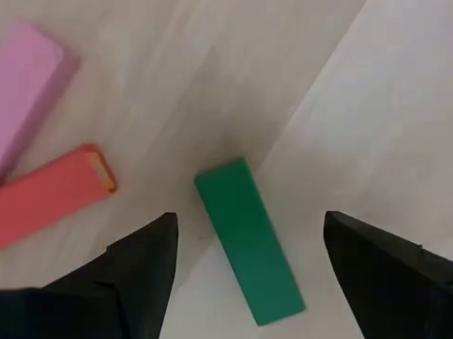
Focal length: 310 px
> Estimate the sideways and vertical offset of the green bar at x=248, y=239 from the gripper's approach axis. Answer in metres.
Move 0.002 metres to the right and 0.024 metres down.
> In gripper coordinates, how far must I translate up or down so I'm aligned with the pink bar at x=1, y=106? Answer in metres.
For the arm to point straight at the pink bar at x=1, y=106, its up/down shift in the gripper's own frame is 0.035 metres up.
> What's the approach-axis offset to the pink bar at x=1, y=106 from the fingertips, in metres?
0.040 metres in the pointing direction.
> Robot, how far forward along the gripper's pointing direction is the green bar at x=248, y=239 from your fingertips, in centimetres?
The green bar at x=248, y=239: 2.6 centimetres.
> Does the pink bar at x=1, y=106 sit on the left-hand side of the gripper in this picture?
Yep.
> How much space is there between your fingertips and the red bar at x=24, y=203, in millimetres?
It's 99 millimetres.
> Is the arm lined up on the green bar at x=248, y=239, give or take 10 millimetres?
Nope.
